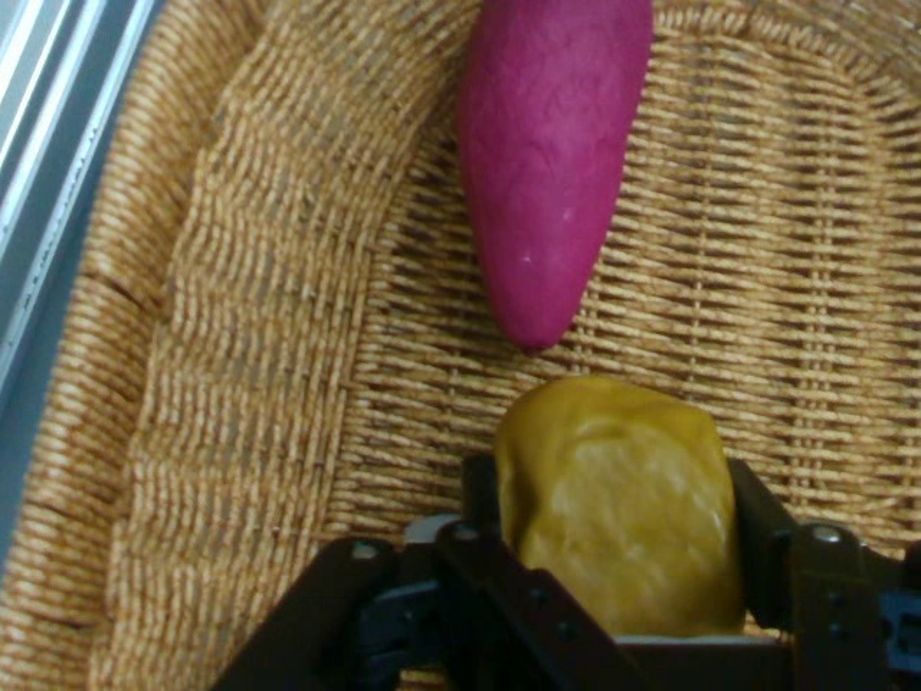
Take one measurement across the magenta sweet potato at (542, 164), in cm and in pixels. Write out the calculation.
True size ~ 4.1 cm
Endpoints: (459, 146), (619, 181)
Size in the image = sqrt((619 - 459)**2 + (181 - 146)**2) = 164 px
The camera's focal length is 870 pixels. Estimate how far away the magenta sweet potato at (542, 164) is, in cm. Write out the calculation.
Depth = focal length * true size / size in the image = 870 * 4.1 / 164 = 21.7 cm
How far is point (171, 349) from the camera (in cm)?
19.9
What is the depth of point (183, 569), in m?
0.201
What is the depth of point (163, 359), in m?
0.196
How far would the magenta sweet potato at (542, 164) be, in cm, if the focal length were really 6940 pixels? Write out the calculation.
Depth = focal length * true size / size in the image = 6940 * 4.1 / 164 = 173.5 cm
